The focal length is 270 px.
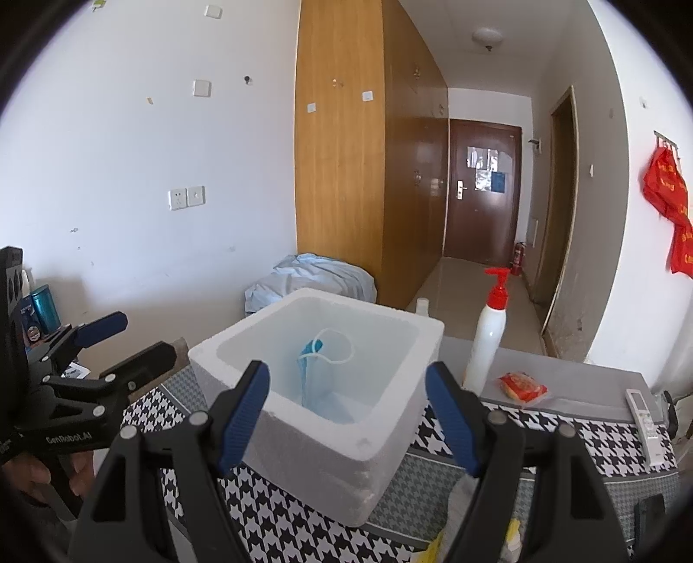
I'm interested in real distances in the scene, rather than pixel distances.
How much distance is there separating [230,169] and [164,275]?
0.588 metres

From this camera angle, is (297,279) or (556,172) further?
(556,172)

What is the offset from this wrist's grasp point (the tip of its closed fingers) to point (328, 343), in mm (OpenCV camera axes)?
(-23, 21, 178)

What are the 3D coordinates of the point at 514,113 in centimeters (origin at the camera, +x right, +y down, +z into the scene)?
(225.9, -245.0, 240.5)

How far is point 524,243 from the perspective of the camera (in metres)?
3.003

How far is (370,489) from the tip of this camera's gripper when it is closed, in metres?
0.100

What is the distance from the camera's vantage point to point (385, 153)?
1231 mm

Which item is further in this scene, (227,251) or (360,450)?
(227,251)

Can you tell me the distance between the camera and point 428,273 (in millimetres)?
2892

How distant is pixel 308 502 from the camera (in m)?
0.202

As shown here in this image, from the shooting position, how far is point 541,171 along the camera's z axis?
85.92 inches

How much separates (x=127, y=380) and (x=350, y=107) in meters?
1.526

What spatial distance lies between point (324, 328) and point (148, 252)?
0.959m

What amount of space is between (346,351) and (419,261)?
221.0cm

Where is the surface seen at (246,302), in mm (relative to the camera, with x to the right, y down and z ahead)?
(-521, 38, 1315)

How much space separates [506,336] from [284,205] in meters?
1.865

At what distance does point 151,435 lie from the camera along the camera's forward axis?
0.205 feet

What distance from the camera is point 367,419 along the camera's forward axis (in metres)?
0.148

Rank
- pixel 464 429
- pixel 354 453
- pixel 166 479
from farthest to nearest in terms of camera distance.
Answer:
pixel 166 479 > pixel 354 453 > pixel 464 429

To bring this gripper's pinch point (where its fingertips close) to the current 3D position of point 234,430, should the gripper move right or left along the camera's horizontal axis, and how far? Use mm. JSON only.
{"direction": "left", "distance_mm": 38}

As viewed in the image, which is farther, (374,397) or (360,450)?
(374,397)

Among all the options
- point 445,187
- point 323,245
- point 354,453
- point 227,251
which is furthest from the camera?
point 445,187

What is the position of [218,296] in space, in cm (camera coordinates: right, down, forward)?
(-64.0, 0.8, 122.2)

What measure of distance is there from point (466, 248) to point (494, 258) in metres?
0.439

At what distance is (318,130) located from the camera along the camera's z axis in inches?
52.13

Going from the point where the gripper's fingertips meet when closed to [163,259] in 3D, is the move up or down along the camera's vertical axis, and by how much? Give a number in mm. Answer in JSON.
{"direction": "up", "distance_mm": 186}

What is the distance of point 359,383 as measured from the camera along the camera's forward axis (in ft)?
1.032
